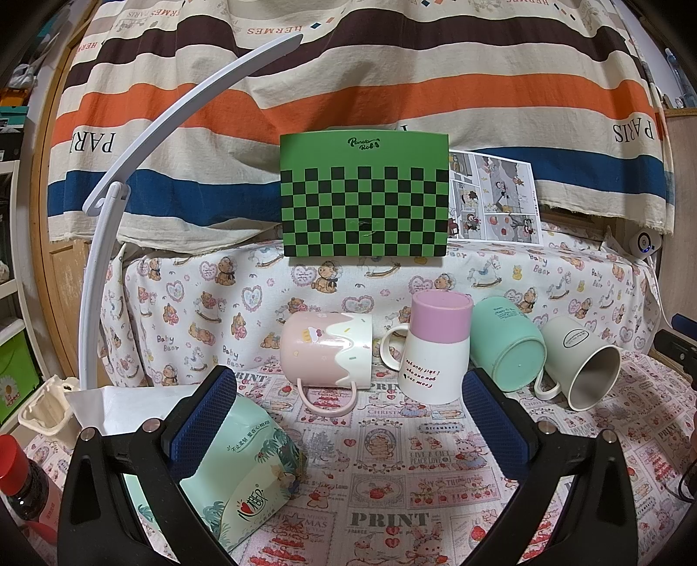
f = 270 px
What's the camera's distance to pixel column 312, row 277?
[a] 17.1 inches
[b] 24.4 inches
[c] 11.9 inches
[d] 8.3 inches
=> c
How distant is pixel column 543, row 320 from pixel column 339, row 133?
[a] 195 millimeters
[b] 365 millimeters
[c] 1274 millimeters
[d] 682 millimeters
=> b
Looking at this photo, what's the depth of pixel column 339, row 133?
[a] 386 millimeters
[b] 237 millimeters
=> b
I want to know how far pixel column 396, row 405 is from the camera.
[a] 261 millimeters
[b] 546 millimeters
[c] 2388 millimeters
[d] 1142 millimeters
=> a
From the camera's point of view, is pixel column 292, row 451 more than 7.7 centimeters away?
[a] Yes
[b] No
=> a
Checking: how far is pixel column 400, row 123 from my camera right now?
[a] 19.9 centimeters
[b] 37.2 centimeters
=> b
